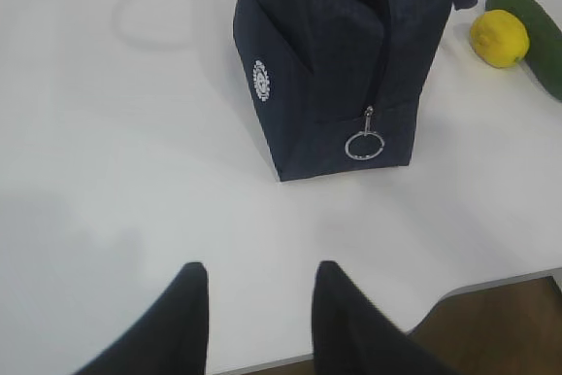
<question>Still short of the bag seen at (339, 30) after the jaws advance 28 cm straight ahead? (Y/N)</question>
<answer>N</answer>
<question>How much higher or lower than the tool line is the bag seen at (339, 30), as seen by the wrist camera? (in cm) Round it. Digits only. Positive means up.</question>
<answer>5</answer>
<question>Do I correct left or right to get aligned with the bag seen at (339, 30)?</question>
<answer>right</answer>
